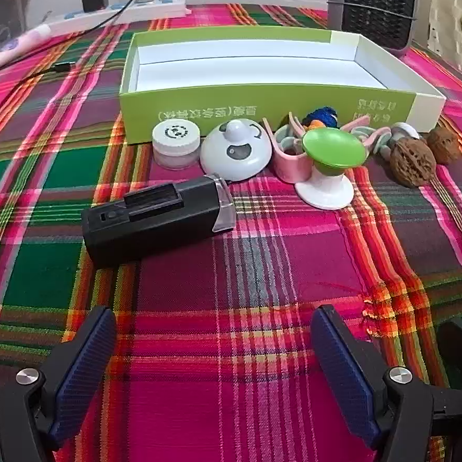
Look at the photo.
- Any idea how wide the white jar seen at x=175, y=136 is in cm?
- 2.6cm
